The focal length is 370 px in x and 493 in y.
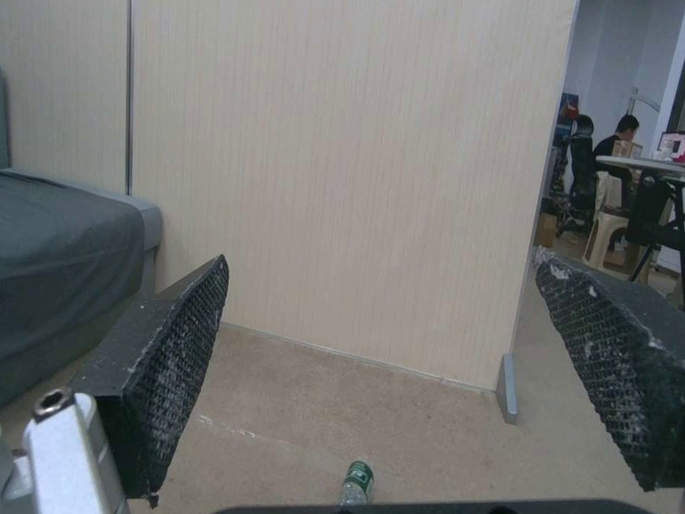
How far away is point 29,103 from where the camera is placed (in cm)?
113.5

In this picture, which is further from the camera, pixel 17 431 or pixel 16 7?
pixel 16 7

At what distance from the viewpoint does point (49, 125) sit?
3.746 feet

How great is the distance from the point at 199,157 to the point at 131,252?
272 millimetres

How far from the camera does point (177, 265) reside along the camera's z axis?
118.7 centimetres

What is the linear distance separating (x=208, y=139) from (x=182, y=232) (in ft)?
0.807

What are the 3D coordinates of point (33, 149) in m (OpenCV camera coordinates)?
(-0.969, -0.253, 1.172)

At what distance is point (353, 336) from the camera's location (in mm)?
1124

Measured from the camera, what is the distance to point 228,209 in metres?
1.100

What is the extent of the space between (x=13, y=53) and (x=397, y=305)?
1.252m

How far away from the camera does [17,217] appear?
2.673 feet

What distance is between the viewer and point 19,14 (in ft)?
3.487

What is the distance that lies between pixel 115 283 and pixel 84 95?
45.1cm

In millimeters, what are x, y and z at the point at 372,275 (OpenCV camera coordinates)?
(85, 41, 1054)

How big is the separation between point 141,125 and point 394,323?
85.6 cm

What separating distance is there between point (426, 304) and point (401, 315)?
7.6 cm

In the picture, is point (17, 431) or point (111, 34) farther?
point (111, 34)

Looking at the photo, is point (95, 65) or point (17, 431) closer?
point (17, 431)

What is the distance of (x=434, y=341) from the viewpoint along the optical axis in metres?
1.068

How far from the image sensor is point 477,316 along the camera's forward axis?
1017mm

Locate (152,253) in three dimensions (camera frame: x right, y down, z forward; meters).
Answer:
(-0.584, -0.007, 1.149)
